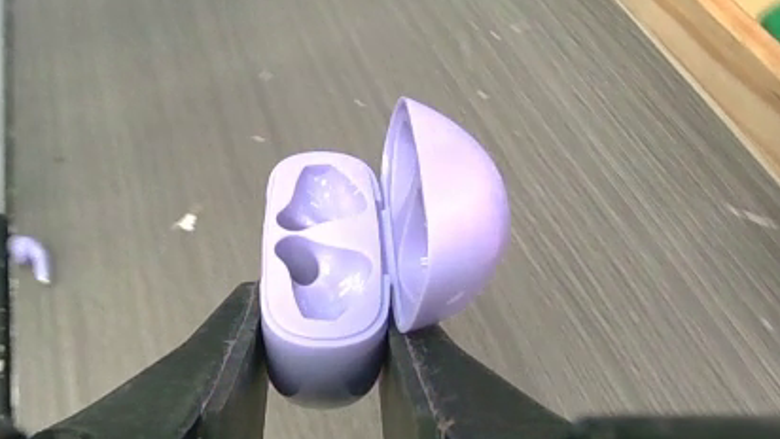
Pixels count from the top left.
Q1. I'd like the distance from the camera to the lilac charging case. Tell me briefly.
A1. The camera is 4.8 inches from the lilac charging case.

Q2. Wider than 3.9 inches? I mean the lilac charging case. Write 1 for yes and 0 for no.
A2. 0

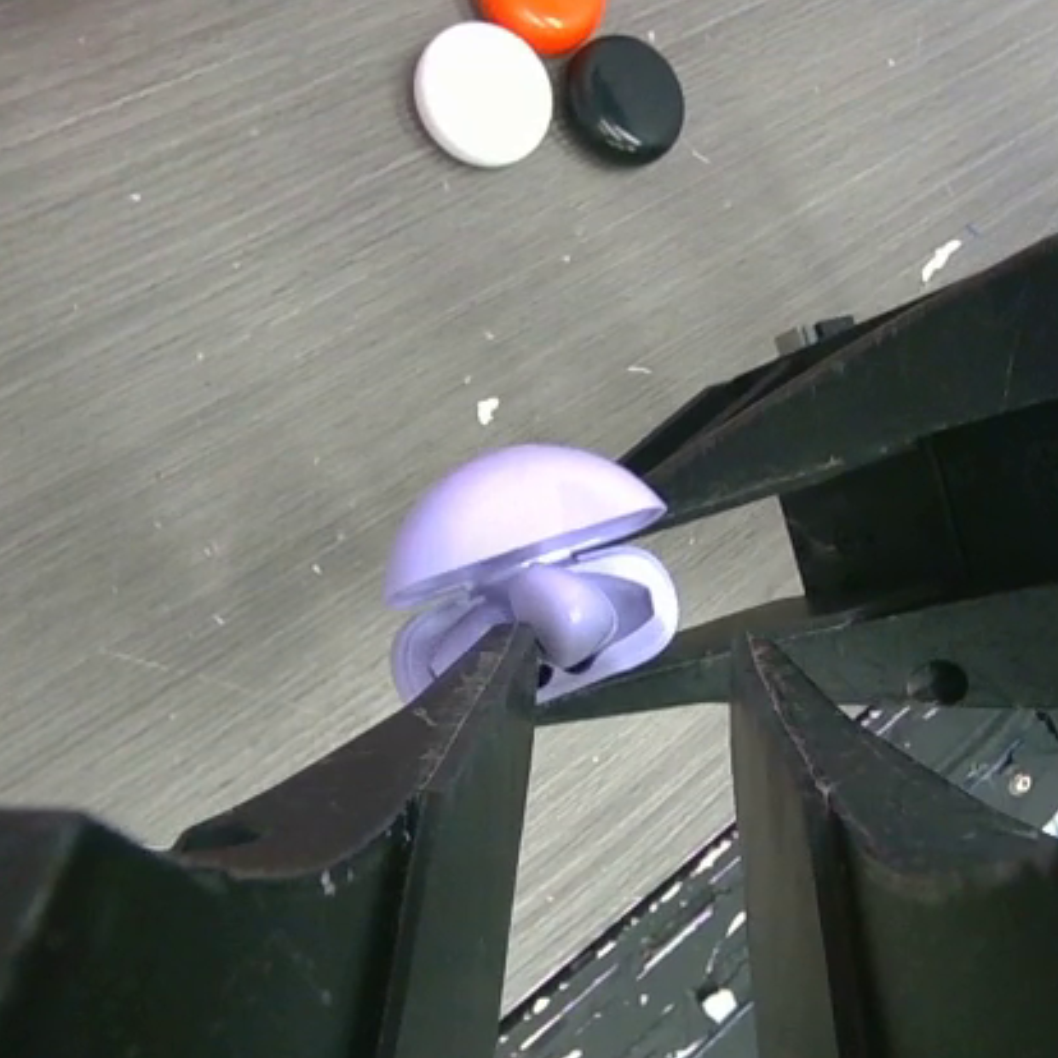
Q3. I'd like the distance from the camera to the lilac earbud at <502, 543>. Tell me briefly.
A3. The camera is 5.7 inches from the lilac earbud at <502, 543>.

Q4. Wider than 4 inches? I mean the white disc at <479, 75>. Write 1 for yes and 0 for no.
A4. 0

